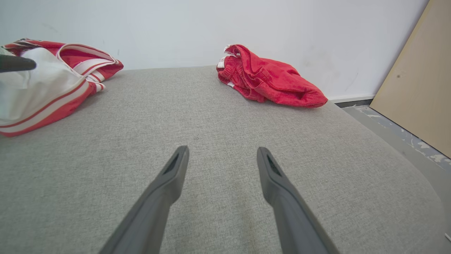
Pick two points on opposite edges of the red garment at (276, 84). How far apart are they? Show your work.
Real size ≈ 20.7 cm
Edges: (219, 61), (323, 104)
Apparent size = √((323 - 219)² + (104 - 61)²) = 113 px
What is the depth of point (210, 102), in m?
0.274
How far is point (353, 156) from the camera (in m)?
0.217
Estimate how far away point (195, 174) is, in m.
0.176
